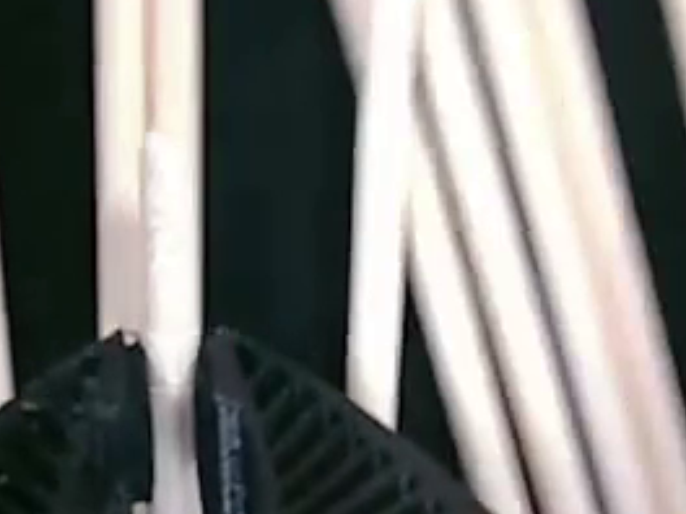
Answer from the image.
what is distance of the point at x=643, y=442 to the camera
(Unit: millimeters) 150 mm
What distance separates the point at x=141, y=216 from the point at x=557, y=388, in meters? 0.055 m
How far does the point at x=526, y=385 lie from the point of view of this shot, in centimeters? 14.6 cm
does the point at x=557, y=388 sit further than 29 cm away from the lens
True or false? false
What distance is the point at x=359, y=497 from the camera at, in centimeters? 10.5 cm
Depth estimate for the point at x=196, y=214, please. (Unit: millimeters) 135 mm
